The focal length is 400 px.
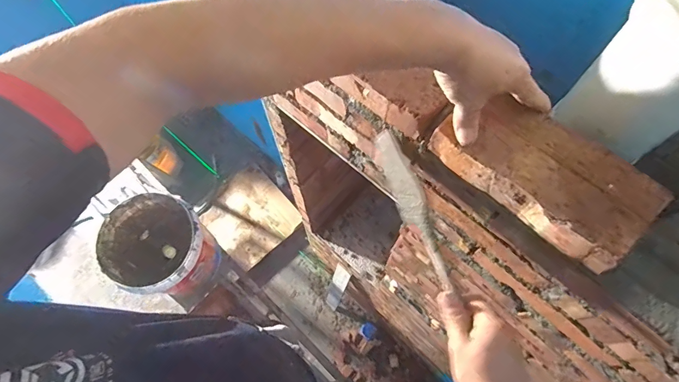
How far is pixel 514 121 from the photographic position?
431mm

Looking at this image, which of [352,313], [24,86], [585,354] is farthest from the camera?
[352,313]

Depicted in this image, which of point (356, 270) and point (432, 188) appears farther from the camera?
point (356, 270)

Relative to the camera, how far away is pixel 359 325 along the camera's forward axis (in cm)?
212.7

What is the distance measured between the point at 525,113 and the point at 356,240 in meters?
1.103

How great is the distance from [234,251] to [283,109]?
1.708 m

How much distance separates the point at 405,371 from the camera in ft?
6.700

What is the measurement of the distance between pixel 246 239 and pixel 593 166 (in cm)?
208.5

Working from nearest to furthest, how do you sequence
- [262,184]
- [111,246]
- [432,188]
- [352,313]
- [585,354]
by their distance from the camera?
[432,188]
[585,354]
[111,246]
[352,313]
[262,184]

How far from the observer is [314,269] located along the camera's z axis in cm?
226.4

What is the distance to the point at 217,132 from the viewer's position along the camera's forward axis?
2.398 m

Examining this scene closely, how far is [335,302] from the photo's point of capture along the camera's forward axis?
85.14 inches

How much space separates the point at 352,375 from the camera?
82.74 inches

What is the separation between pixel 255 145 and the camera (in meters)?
2.488

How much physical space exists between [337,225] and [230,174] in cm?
123.9

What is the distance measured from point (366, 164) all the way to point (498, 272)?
247mm

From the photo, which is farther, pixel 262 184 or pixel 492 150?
pixel 262 184

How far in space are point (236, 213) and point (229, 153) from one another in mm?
383

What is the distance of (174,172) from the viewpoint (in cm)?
236.6

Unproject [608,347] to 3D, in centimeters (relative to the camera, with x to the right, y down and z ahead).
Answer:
(33.3, 19.3, 50.4)

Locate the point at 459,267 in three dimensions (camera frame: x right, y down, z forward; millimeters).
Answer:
(202, 129, 682)

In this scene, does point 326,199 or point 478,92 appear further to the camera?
point 326,199

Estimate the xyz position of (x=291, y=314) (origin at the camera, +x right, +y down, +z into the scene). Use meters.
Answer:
(-0.271, 0.693, 2.240)
